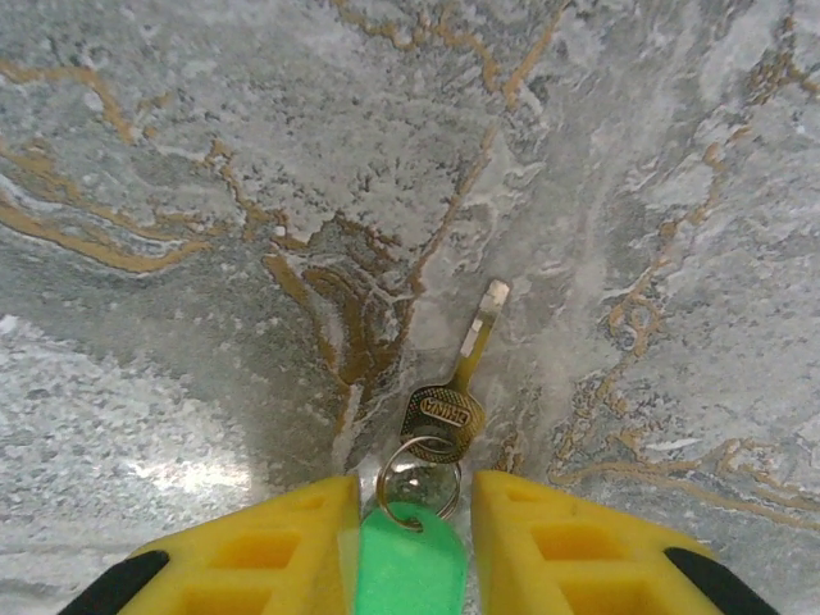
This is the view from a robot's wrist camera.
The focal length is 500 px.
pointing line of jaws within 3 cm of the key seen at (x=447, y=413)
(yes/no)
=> Yes.
